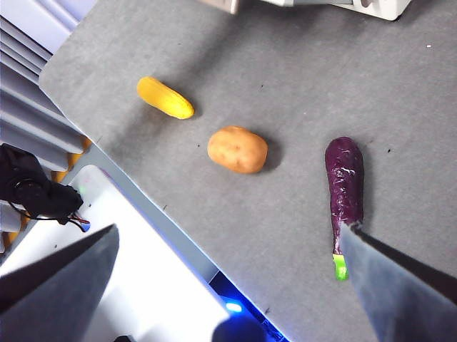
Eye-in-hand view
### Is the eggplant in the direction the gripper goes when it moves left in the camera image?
no

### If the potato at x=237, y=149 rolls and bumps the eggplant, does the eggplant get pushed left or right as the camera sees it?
right

